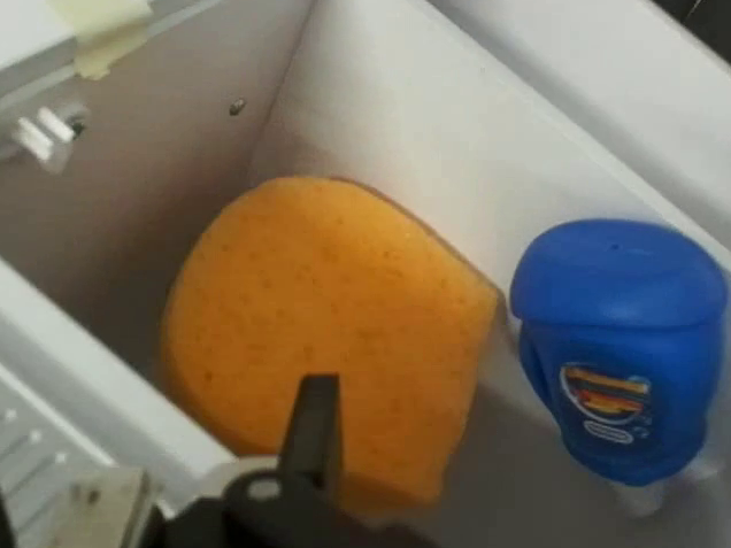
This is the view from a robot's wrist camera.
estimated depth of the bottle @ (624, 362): 25.6 cm.
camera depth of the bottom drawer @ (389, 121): 33.0 cm.
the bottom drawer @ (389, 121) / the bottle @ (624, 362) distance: 13.4 cm.
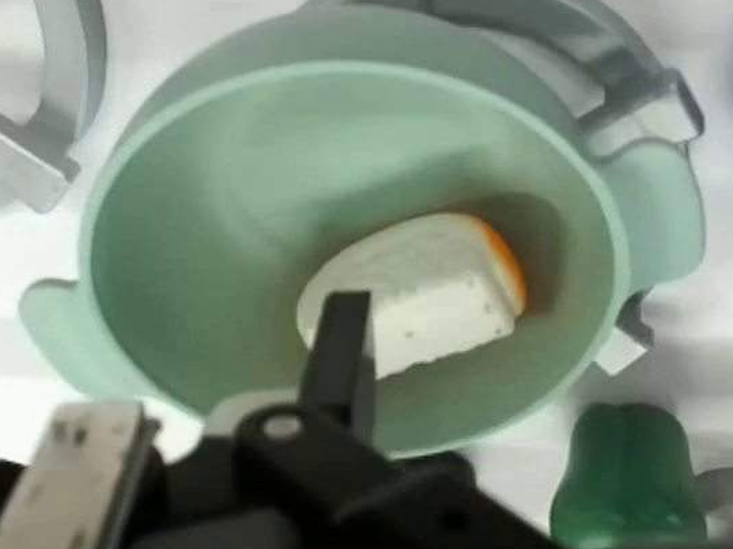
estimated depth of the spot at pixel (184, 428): 37.9 cm.
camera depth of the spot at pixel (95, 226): 22.0 cm.
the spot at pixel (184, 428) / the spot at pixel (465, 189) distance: 17.0 cm.
